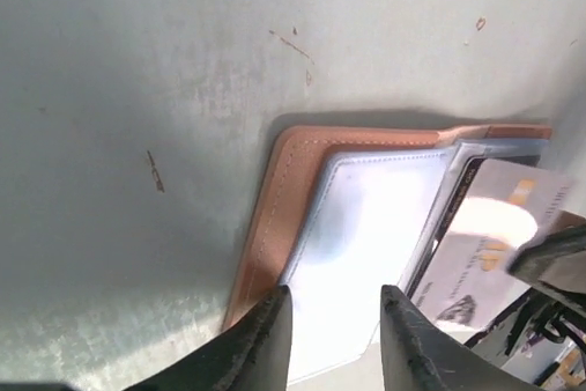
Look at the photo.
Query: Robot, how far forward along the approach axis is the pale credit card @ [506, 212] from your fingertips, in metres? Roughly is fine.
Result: approximately 0.06 metres
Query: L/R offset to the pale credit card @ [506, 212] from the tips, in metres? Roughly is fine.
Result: right by 0.07 metres
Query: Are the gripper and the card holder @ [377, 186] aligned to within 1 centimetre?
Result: no
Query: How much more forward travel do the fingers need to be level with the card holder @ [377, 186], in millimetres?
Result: approximately 25 millimetres
